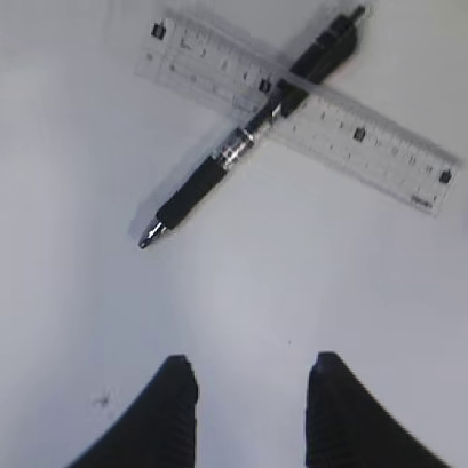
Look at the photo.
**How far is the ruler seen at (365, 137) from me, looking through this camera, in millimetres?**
266 millimeters

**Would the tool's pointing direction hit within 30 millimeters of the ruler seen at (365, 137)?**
no

